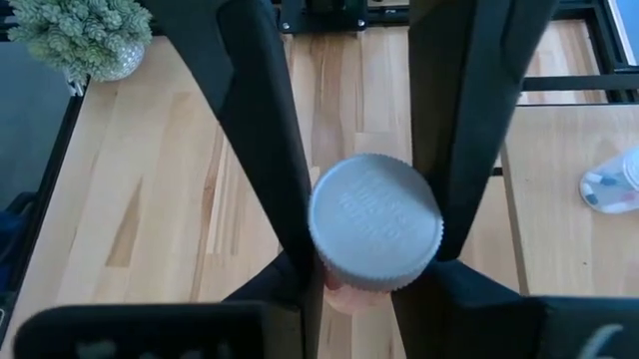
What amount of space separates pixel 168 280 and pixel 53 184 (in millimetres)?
221

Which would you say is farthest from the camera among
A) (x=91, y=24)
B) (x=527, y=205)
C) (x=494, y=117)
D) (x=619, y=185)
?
(x=91, y=24)

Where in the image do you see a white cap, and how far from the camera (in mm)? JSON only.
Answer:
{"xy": [373, 221], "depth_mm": 64}

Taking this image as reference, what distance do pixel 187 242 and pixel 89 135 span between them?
0.227 meters

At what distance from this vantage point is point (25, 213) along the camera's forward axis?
421mm

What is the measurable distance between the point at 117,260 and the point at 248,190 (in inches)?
7.03

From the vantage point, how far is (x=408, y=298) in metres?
0.079

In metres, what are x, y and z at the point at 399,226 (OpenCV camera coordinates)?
(0.014, 0.009, 0.064)

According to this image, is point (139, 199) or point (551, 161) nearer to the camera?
point (551, 161)

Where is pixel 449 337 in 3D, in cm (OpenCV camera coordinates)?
(2.3, 3.0, 6.0)

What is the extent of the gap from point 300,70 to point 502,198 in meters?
0.315

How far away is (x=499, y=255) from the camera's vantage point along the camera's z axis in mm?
358

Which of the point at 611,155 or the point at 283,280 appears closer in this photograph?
the point at 283,280

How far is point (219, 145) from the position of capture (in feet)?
1.413

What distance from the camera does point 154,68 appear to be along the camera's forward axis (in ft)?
1.585

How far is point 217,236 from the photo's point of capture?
15.33 inches

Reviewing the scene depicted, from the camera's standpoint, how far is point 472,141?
0.215 ft

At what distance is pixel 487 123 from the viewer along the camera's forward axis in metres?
0.064
